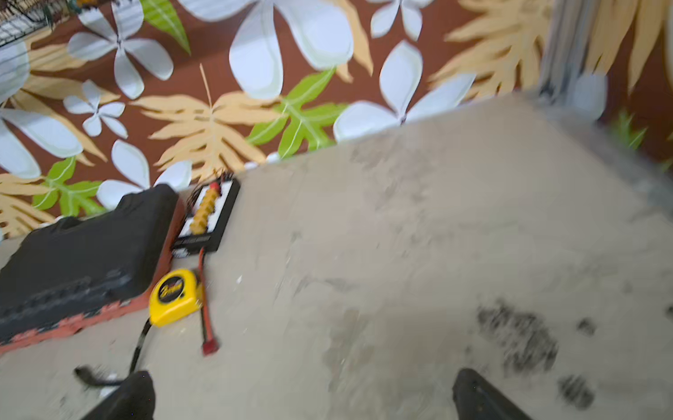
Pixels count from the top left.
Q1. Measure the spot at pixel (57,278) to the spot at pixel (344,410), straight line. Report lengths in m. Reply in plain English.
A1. The spot at pixel (57,278) and the spot at pixel (344,410) are 0.376 m apart.

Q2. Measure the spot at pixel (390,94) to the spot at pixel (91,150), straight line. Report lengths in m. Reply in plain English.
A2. The spot at pixel (390,94) and the spot at pixel (91,150) are 0.544 m apart.

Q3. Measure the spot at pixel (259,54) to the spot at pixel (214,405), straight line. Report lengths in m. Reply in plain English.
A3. The spot at pixel (259,54) and the spot at pixel (214,405) are 0.426 m apart.

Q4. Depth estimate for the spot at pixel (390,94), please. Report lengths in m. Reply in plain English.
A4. The z-distance from the camera to the spot at pixel (390,94) is 0.504 m.

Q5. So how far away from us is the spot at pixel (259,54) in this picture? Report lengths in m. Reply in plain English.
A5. The depth of the spot at pixel (259,54) is 0.445 m.

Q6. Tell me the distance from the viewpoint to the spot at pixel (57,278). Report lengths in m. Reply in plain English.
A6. The camera is separated from the spot at pixel (57,278) by 0.339 m.

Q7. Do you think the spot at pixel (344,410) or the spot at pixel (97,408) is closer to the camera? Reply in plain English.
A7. Looking at the spot at pixel (344,410) and the spot at pixel (97,408), what sits nearer the lens is the spot at pixel (97,408).

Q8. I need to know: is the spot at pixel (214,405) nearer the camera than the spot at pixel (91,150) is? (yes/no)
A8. yes

